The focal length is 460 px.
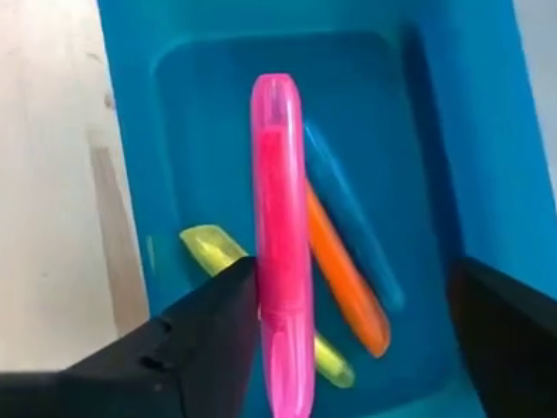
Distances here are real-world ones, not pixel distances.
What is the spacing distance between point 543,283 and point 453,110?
7.3 centimetres

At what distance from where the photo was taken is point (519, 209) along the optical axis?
15.2 centimetres

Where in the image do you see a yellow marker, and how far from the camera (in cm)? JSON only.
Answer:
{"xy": [217, 254], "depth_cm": 17.4}

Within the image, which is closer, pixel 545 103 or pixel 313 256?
pixel 313 256

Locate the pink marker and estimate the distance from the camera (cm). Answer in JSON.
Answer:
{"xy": [277, 252], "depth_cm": 10.5}

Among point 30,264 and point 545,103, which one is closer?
point 30,264

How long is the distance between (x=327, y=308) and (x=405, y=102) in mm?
95

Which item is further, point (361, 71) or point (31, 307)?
point (361, 71)

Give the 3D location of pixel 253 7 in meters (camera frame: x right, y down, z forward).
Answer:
(-0.010, -0.078, 0.176)

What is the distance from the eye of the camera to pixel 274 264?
105mm

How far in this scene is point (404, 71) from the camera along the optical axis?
19.7 centimetres

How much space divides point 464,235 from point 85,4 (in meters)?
0.177

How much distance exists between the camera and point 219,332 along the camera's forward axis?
0.076 m

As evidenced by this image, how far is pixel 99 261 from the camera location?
0.177 m

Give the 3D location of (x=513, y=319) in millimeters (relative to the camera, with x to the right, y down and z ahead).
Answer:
(39, 19, 74)

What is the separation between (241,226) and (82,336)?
0.070 meters

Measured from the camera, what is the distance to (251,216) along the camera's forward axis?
0.187 m

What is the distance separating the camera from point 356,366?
0.187 m

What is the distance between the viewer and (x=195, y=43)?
7.37 inches
